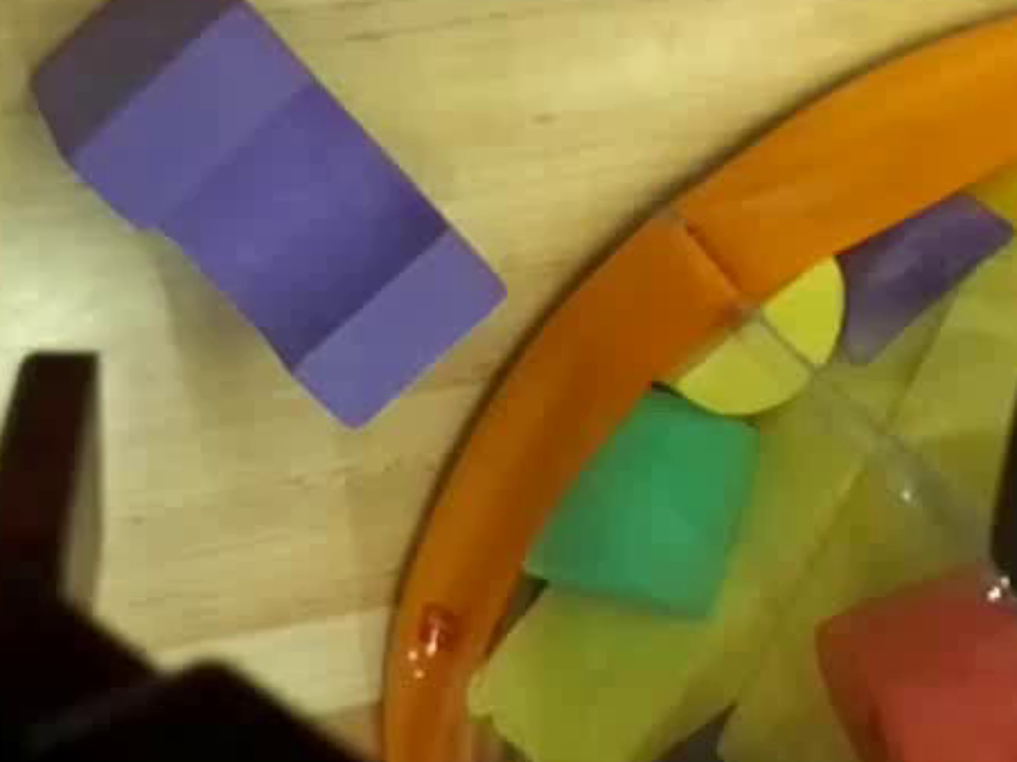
Can you tell whether the purple notched block is broader than 7 centimetres? Return a boolean.
False
Longest visible extent of the purple notched block, in cm? No need to be exact. Say it as you would aloud.
Nine centimetres.
